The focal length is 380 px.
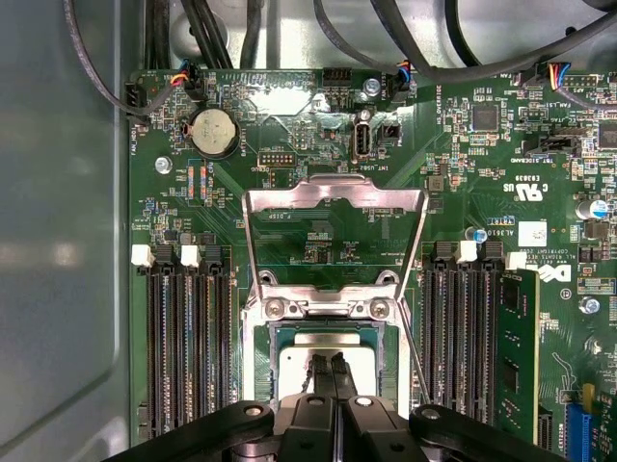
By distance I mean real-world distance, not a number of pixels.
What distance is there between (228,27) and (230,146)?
2.68 inches

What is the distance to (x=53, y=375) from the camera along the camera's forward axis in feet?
0.414

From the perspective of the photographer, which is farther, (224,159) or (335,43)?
(224,159)

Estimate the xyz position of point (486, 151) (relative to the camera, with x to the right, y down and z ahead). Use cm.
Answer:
(8.2, -4.0, 17.3)

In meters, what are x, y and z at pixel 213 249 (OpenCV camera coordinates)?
(-0.038, 0.005, 0.155)

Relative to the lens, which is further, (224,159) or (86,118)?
(224,159)

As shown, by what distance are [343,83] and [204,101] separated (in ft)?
0.208

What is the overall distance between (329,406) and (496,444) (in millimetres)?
44

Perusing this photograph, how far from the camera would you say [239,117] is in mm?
173

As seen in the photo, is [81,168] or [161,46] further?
[161,46]

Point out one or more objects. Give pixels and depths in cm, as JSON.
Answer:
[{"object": "round coin battery", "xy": [213, 131], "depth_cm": 16.7}, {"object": "cpu cover", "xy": [333, 192], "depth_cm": 12.3}, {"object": "motherboard", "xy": [463, 173], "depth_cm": 17.3}]

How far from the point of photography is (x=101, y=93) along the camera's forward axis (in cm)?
15.4

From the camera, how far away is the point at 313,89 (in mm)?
172

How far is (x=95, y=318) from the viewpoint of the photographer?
0.496 feet

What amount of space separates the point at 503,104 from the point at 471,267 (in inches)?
2.99

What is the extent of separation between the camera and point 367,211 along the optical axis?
0.567 ft

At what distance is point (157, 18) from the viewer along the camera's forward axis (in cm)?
18.5

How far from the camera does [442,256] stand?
0.155 m
